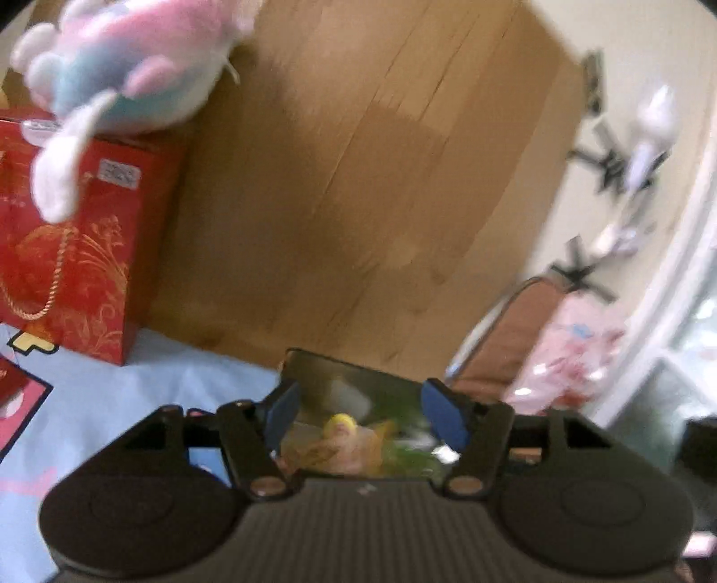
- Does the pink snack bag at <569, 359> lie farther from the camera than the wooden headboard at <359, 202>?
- Yep
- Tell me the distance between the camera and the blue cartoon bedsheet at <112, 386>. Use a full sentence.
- The blue cartoon bedsheet at <112, 386> appears at a camera distance of 0.217 meters.
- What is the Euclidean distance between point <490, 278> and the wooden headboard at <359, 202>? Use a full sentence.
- The direct distance between point <490, 278> and the wooden headboard at <359, 202> works out to 0.195 meters.
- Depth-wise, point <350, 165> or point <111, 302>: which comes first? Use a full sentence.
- Comparing how far point <350, 165> and point <111, 302> are from the camera, the nearer is point <111, 302>.
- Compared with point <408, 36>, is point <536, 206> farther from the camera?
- Yep
